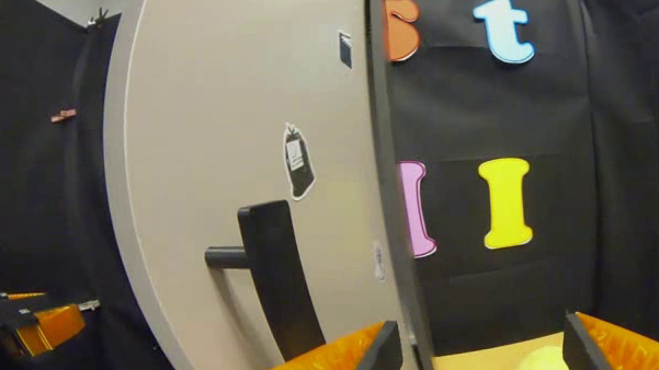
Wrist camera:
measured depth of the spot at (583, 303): 75 cm
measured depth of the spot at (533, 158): 76 cm
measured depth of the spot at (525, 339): 79 cm
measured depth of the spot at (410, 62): 80 cm
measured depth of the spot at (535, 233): 77 cm
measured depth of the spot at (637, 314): 57 cm
